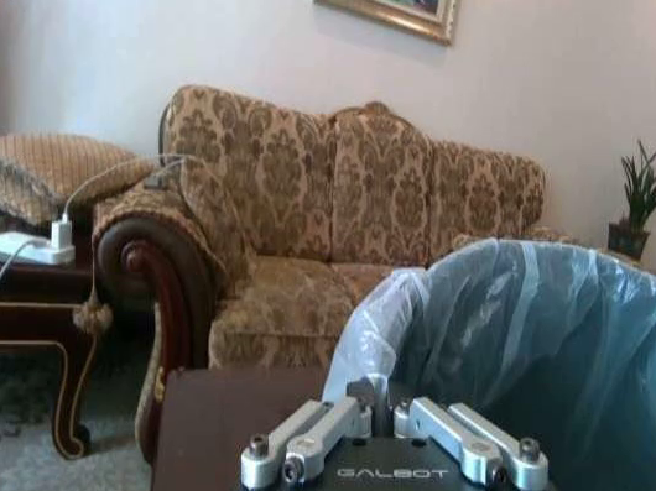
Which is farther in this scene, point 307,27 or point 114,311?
point 307,27

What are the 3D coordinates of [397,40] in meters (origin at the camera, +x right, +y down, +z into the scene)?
(0.383, -0.837, 2.179)

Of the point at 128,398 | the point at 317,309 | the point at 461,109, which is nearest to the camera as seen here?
the point at 317,309

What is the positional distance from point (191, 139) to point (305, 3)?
79.6cm

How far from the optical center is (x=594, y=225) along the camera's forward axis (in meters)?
2.720

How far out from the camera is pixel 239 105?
178.6cm

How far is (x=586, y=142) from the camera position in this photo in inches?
101.61

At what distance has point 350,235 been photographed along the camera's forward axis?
1920 mm

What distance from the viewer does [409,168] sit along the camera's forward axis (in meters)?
2.002

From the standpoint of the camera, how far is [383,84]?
220.0cm

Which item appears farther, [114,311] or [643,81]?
[643,81]

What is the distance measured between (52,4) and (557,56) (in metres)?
2.651

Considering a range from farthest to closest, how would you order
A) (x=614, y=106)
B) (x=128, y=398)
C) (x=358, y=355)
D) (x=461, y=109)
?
(x=614, y=106), (x=461, y=109), (x=128, y=398), (x=358, y=355)

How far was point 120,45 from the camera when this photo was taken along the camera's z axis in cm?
185.7

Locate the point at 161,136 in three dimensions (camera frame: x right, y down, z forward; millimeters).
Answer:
(-720, -356, 1819)

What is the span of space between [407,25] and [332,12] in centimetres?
41.8

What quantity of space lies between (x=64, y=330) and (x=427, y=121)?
1.868 metres

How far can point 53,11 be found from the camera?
177.9cm

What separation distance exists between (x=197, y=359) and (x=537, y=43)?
7.654 feet

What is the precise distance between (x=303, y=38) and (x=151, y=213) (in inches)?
46.62

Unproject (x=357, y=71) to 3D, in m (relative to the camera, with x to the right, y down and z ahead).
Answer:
(0.158, -0.698, 2.153)

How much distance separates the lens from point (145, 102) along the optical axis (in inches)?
75.56

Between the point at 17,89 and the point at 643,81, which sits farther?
the point at 643,81
